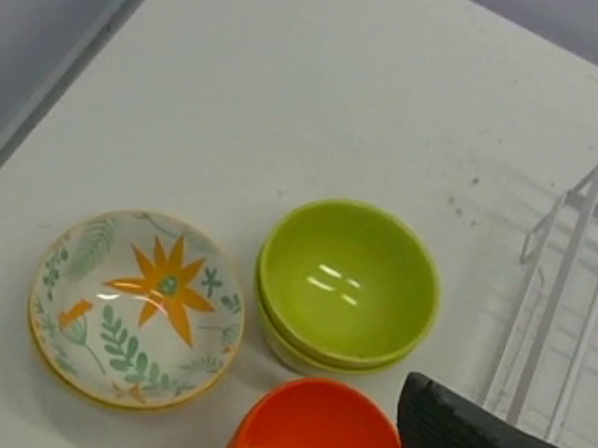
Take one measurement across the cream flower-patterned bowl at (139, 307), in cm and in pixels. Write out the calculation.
Real size ≈ 12.0 cm
Edges: (29, 310), (243, 310)
Apparent size = 243 - 29 = 214 px
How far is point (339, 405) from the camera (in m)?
0.408
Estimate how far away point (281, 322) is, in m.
0.426
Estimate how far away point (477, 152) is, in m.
0.602
